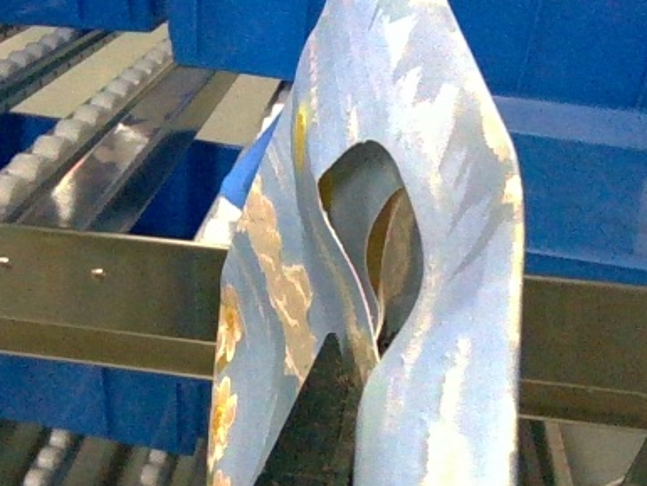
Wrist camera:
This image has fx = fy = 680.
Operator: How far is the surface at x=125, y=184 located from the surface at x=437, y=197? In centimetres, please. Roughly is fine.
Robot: 44 cm
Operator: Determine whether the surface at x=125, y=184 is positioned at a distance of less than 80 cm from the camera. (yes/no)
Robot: Yes
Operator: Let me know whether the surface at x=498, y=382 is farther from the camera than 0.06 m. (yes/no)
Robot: Yes
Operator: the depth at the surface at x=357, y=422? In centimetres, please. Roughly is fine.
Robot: 8 cm
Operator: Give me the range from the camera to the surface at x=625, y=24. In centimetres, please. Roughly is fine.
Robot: 54 cm
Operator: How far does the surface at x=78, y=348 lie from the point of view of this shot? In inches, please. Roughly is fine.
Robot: 17 in
